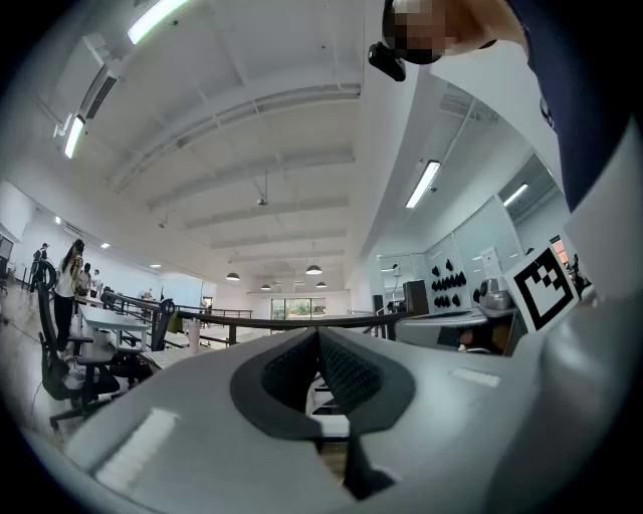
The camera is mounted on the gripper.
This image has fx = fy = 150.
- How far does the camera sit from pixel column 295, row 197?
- Approx. 12.0 feet
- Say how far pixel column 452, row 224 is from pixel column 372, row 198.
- Approx. 7.5 feet
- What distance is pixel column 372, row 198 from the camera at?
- Approx. 6.3 feet
